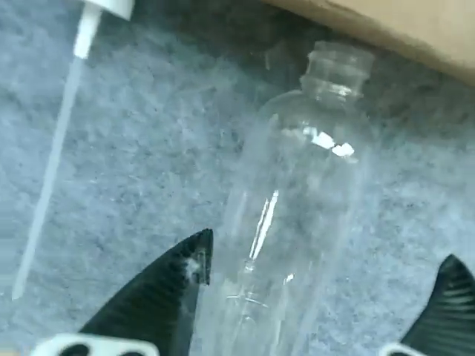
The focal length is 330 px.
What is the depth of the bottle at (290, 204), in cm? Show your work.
True size ~ 4.8 cm
Edge pixels: (233, 187), (347, 222)
Size in the image = sqrt((347 - 233)**2 + (222 - 187)**2) = 119 px
Depth = focal length * true size / size in the image = 330 * 4.8 / 119 = 13.3 cm
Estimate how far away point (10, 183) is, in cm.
14.3
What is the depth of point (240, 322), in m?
0.15
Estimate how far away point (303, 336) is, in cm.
15.4
